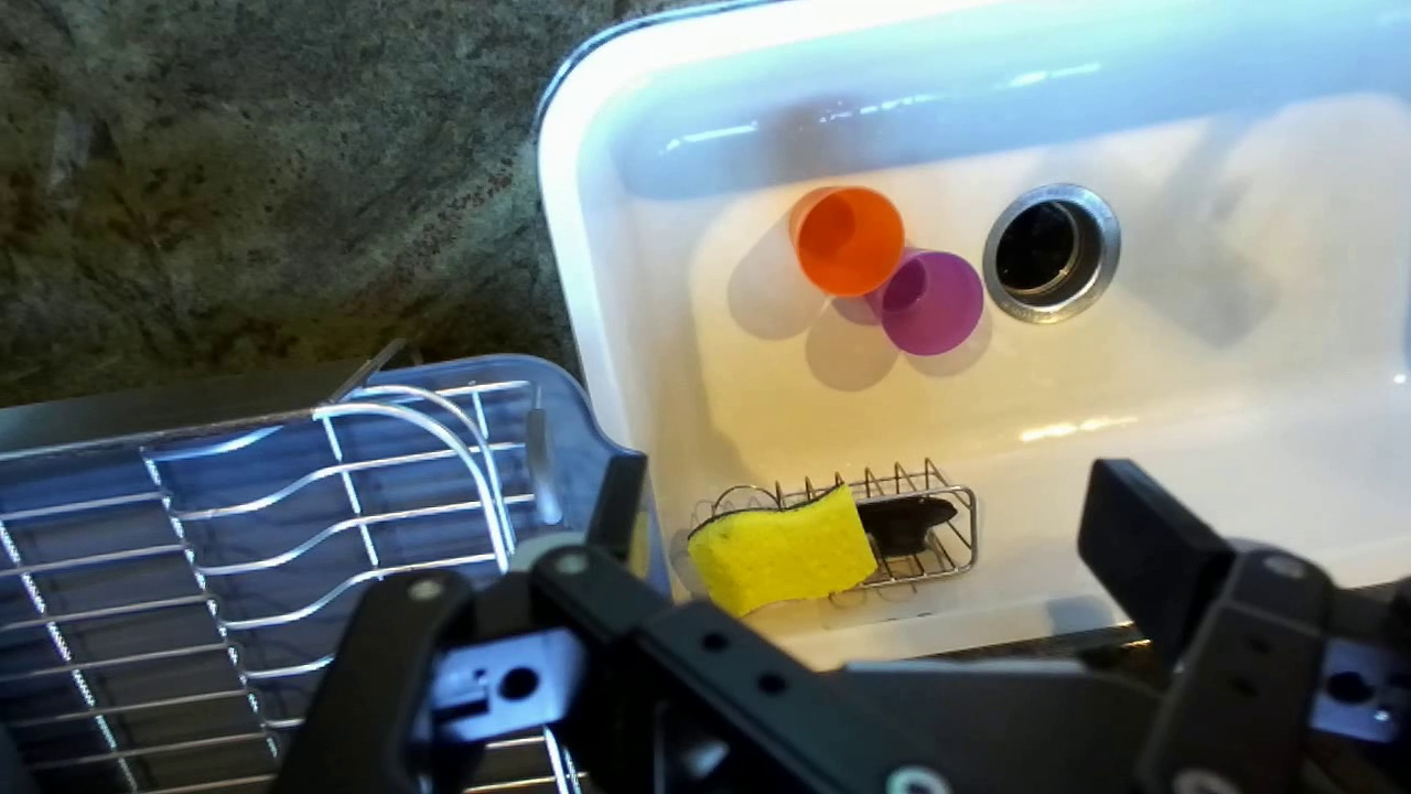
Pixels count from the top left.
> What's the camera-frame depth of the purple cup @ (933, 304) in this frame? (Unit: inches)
24.1 inches
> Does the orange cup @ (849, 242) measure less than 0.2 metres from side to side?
yes
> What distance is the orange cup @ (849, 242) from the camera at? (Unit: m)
0.589 metres
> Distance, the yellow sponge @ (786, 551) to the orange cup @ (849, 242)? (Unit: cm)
22.7 centimetres
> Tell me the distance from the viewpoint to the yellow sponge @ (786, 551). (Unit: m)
0.547 metres
